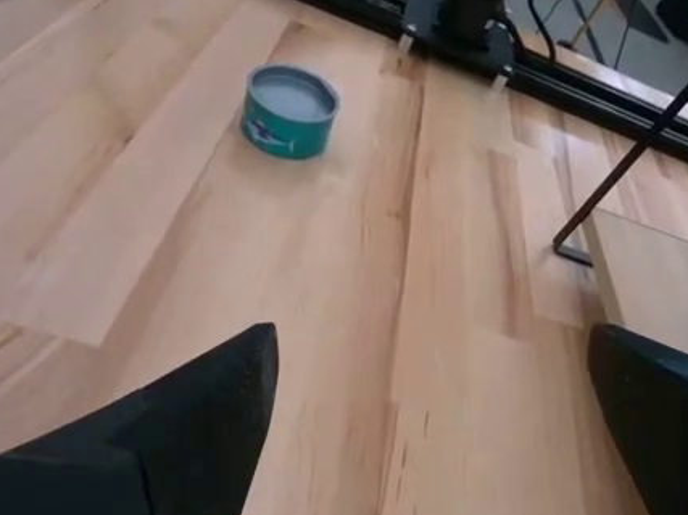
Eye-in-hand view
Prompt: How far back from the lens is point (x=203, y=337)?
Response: Looks like 0.261m.

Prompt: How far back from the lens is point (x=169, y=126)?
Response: Looks like 0.349m.

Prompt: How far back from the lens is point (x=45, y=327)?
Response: Looks like 0.243m.

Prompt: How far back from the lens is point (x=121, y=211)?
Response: Looks like 0.295m.

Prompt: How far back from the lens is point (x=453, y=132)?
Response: Looks like 0.451m.

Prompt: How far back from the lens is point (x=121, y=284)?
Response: Looks like 0.267m.

